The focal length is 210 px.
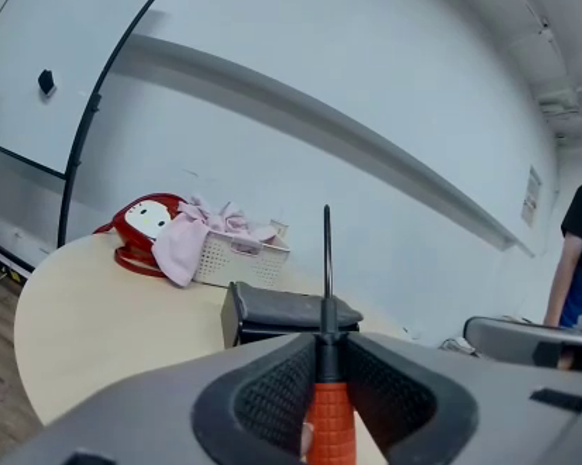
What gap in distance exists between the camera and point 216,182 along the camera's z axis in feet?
3.223

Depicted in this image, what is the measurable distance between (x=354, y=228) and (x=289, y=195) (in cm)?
40.0

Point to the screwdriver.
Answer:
[331, 430]

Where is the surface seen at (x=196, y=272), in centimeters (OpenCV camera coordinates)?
(-23.1, 9.7, 50.6)

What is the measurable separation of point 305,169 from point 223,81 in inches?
23.52

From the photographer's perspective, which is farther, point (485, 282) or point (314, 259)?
point (485, 282)

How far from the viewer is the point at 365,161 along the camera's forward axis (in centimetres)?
106.4

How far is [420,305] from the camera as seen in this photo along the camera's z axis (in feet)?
4.316

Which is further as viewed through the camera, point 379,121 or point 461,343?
point 461,343

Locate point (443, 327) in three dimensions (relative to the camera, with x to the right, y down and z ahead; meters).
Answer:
(1.245, 0.824, 1.420)

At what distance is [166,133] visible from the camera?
0.902 metres

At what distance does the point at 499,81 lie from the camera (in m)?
0.955

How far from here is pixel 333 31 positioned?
77.9cm

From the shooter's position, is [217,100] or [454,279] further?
[454,279]

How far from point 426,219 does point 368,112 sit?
771mm

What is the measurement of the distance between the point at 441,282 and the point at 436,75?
55.91 inches

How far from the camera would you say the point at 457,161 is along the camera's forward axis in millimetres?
1001

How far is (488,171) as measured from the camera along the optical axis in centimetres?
105.6
